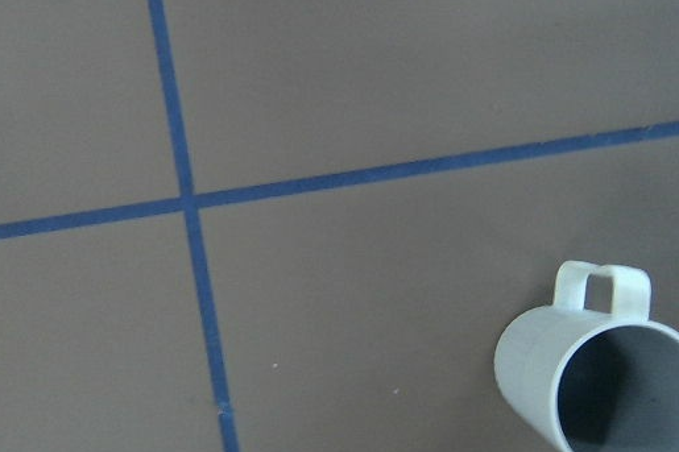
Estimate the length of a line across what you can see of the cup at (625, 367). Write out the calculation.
Actual span ≈ 8.5 cm
Endpoints: (553, 444), (665, 325)
Span in the image = √((665 - 553)² + (444 - 325)²) = 163 px
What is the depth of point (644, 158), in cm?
40.2
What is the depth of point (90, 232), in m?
0.391
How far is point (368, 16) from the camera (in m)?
0.407
